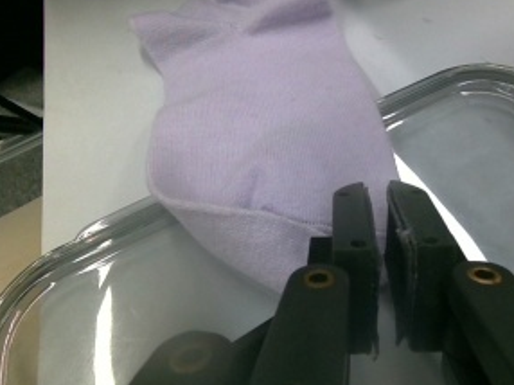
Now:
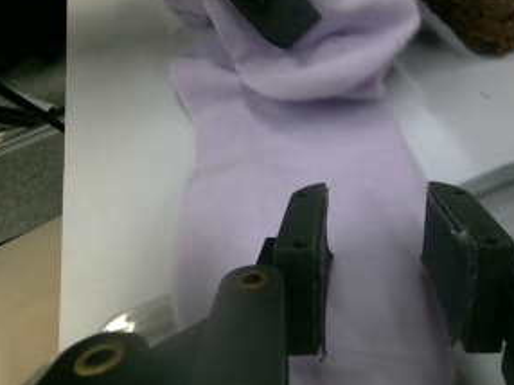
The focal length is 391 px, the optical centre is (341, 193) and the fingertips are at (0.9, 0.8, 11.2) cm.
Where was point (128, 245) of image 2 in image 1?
[104, 169]
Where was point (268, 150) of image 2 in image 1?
[230, 81]
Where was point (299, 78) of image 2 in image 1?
[250, 10]
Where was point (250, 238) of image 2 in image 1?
[217, 151]
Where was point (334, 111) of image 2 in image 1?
[289, 42]
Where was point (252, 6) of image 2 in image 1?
out of view
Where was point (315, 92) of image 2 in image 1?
[268, 23]
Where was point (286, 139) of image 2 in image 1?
[246, 70]
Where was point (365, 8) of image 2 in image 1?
out of view
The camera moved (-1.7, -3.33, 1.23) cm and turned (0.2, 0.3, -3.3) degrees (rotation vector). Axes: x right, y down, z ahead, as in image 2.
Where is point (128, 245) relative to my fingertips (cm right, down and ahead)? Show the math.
In image 1: (104, 169)
Lens distortion: small
Without the rotation = (104, 169) rotated by (-0.2, -0.3, 3.3) degrees = (103, 157)
Disparity in y = 157 − 245 = -88 px
Pixels from centre = 157 − 193 = -36 px
Depth = (focal length × move down − pixels from centre × move ahead) ÷ disparity = (391 × (-3.33) − (-36) × 1.23) ÷ (-88) = (-1302.03 − (-44.28)) ÷ (-88) = -1257.75 ÷ (-88) = 14.3 cm
Right of the camera = (x − centre x) × depth ÷ focal length = (128 − 341) × 14.3 ÷ 391 = -7.8 cm
Down from the camera = (y − centre y) × depth ÷ focal length = (245 − 193) × 14.3 ÷ 391 = 1.9 cm
Offset = (right, down, depth) − fingertips = (-7.8, 1.9, 14.3) − (0.9, 0.8, 11.2) = (-8.7, 1.1, 3.1) cm
Would closing now pinch that exact spot? no
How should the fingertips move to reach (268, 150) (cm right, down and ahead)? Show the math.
In image 1: (230, 81)
Lens distortion: small
Without the rotation = (230, 81) rotated by (-0.2, -0.3, 3.3) degrees = (235, 76)
Disparity in y = 76 − 150 = -74 px
Pixels from centre = 76 − 193 = -117 px
Depth = (focal length × move down − pixels from centre × move ahead) ÷ disparity = (391 × (-3.33) − (-117) × 1.23) ÷ (-74) = (-1302.03 − (-143.91)) ÷ (-74) = -1158.12 ÷ (-74) = 15.7 cm
Right of the camera = (x − centre x) × depth ÷ focal length = (268 − 341) × 15.7 ÷ 391 = -2.9 cm
Down from the camera = (y − centre y) × depth ÷ focal length = (150 − 193) × 15.7 ÷ 391 = -1.7 cm
Offset = (right, down, depth) − fingertips = (-2.9, -1.7, 15.7) − (0.9, 0.8, 11.2) = (-3.8, -2.5, 4.5) cm
Would closing now pinch that exact spot? no
